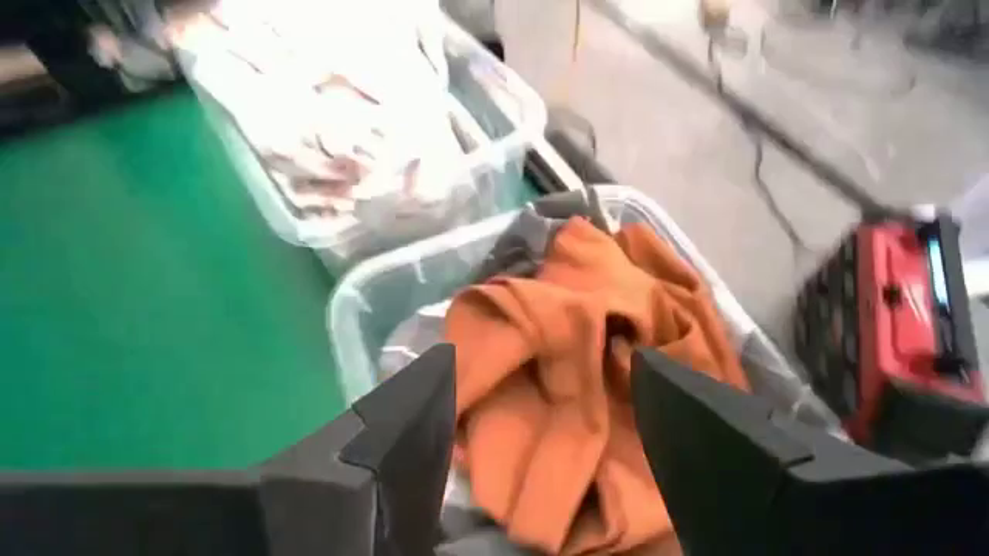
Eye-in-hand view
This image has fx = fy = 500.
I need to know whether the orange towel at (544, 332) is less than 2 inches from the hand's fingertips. no
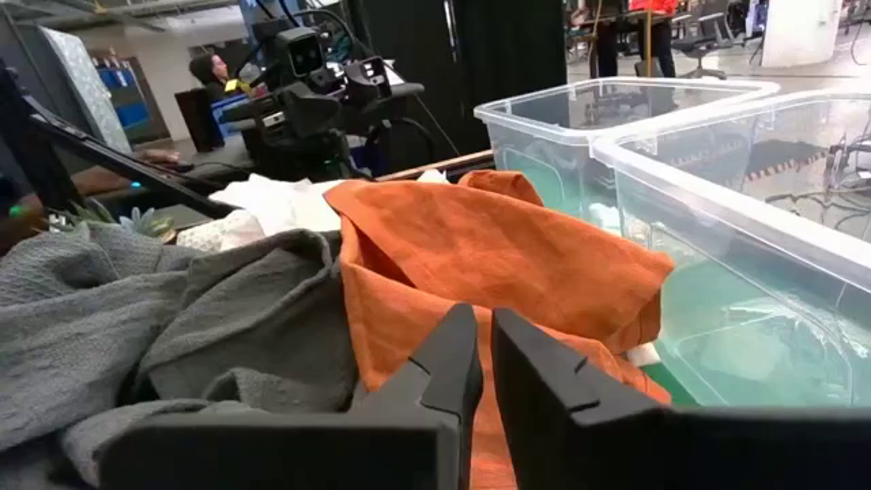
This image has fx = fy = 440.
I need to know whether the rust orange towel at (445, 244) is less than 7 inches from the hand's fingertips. yes
